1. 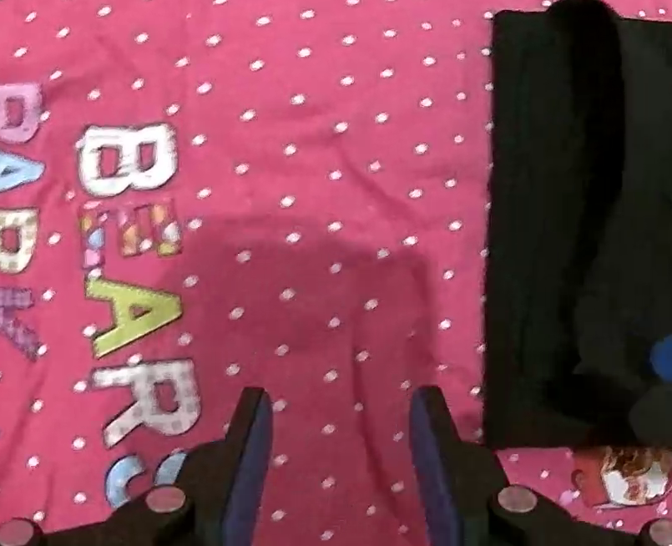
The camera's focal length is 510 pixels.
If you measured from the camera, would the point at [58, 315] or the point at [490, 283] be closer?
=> The point at [58, 315], I think.
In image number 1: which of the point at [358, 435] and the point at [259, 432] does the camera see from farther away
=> Probably the point at [358, 435].
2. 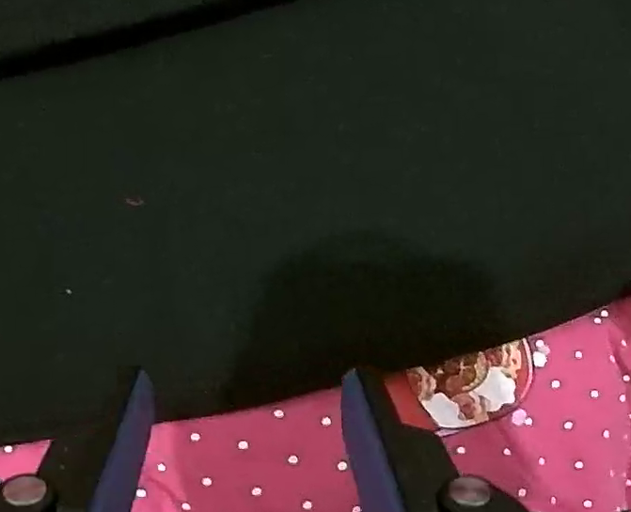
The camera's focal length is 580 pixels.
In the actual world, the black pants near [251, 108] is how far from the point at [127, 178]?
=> Around 6.3 cm.
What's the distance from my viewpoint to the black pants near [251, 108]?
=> Somewhere near 24.9 cm.
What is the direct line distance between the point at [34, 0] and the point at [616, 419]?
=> That's roughly 34.7 cm.
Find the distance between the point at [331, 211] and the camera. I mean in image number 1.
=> About 19.1 cm.
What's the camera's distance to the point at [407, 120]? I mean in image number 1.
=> Depth: 19.9 cm.
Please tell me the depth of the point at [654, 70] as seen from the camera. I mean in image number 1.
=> Around 21.6 cm.
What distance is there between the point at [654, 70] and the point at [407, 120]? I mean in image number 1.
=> Straight line: 14.6 cm.
